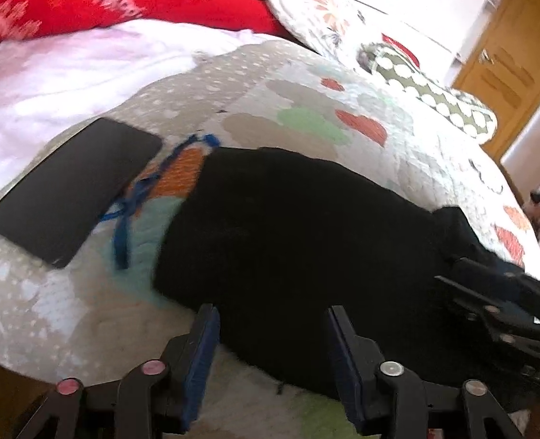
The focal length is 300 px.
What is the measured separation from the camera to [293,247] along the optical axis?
0.178 meters

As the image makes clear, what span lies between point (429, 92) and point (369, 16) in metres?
1.527

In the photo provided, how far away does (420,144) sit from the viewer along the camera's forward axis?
467 millimetres

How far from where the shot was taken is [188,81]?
13.93 inches

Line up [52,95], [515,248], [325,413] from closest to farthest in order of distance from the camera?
[325,413], [52,95], [515,248]

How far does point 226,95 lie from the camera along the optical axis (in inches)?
13.88

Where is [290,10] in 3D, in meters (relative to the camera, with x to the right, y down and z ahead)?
(0.049, -0.510, 0.585)

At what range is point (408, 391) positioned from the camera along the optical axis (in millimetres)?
60

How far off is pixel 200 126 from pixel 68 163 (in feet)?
0.460

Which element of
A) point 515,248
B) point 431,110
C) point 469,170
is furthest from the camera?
point 431,110

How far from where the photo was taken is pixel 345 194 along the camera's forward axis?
21.8cm

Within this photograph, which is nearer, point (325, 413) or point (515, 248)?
point (325, 413)

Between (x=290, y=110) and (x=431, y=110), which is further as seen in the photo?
(x=431, y=110)

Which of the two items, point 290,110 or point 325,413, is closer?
point 325,413

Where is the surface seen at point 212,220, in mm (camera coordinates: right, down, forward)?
(-33, 0, 169)

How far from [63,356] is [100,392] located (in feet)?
0.262

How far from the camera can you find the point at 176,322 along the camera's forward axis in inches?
5.83

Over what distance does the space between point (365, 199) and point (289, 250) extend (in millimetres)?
89

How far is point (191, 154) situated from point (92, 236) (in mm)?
120

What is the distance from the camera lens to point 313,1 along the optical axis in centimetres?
58.6

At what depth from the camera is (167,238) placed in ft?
0.509

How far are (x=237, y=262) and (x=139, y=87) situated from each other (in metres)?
0.278

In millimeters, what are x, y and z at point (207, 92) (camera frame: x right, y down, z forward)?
(-78, -163, 345)
